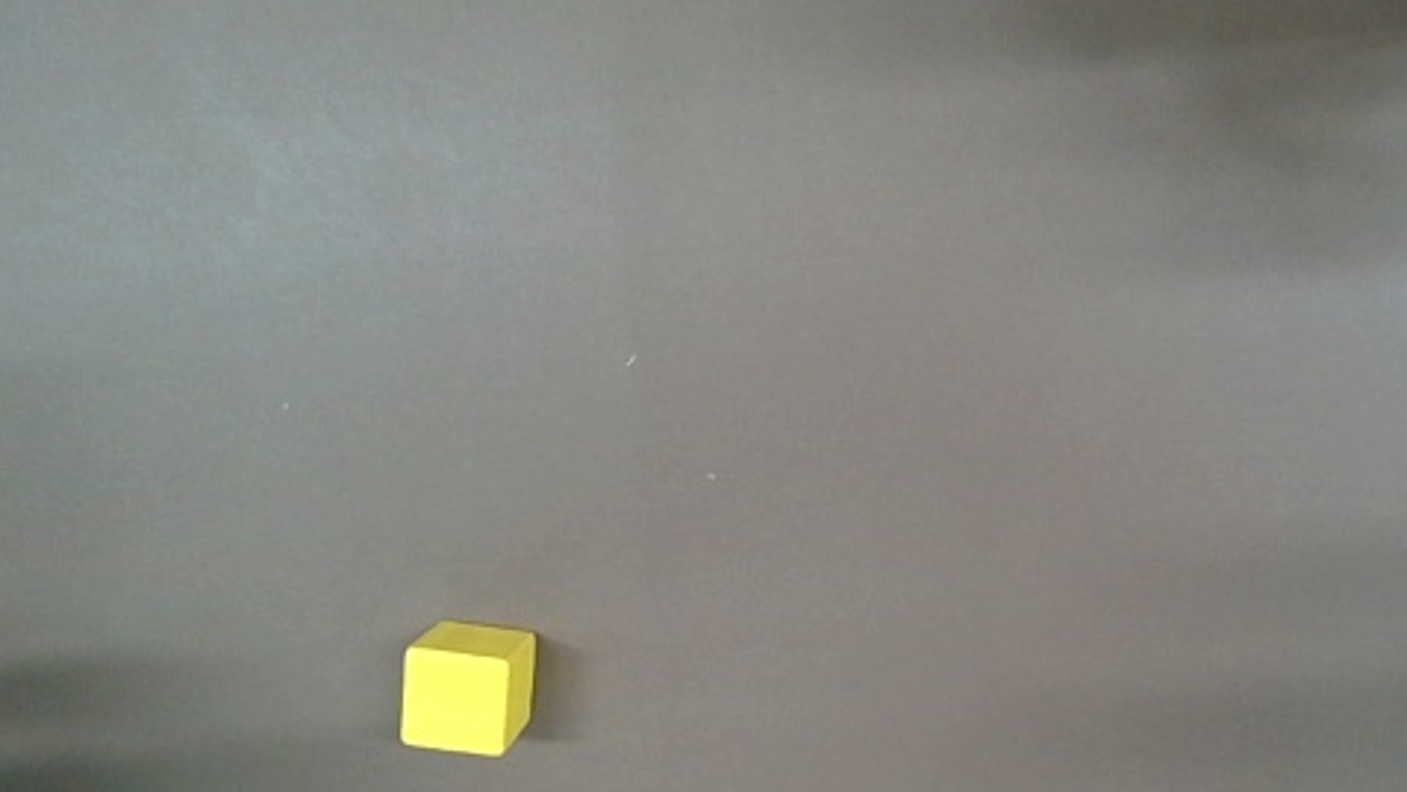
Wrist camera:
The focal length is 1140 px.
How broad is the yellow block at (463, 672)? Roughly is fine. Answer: 6 cm
